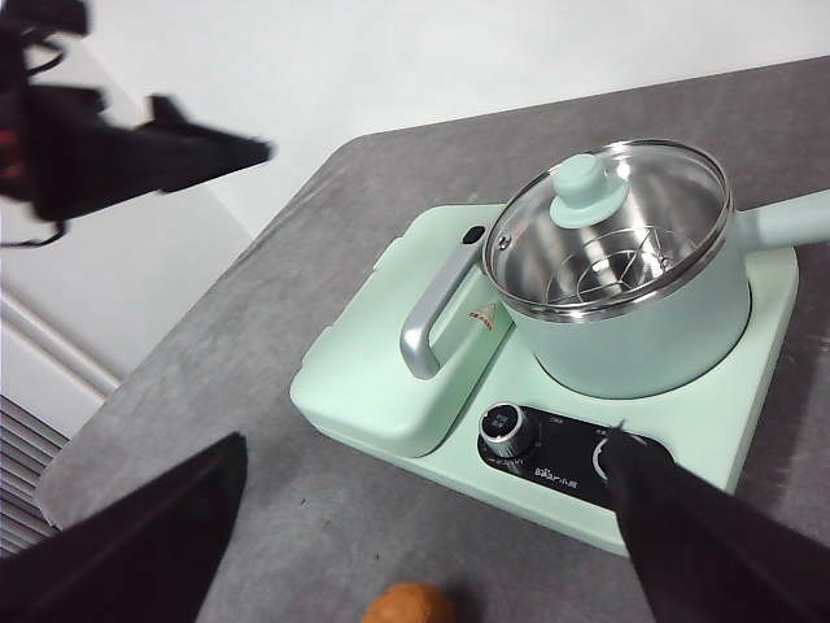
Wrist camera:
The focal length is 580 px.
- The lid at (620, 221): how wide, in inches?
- Probably around 3.8 inches.
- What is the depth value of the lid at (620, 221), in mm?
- It's about 361 millimeters away.
